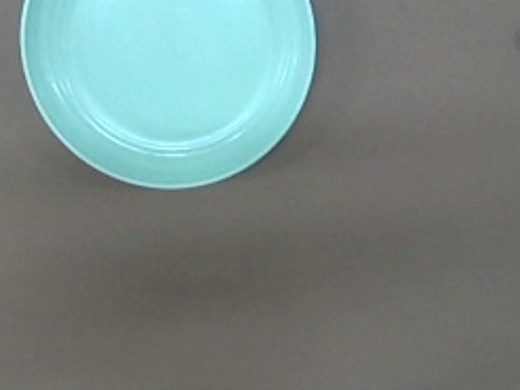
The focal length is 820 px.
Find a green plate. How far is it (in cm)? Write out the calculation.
Location: (167, 26)
Opposite edges: (22, 40), (314, 40)
Apparent size = 314 - 22 = 292 px
True size ~ 19.5 cm
Distance = focal length * true size / apparent size = 820 * 19.5 / 292 = 54.8 cm
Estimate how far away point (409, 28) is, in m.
0.57
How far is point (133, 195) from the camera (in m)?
0.59
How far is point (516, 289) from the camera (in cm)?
60.8
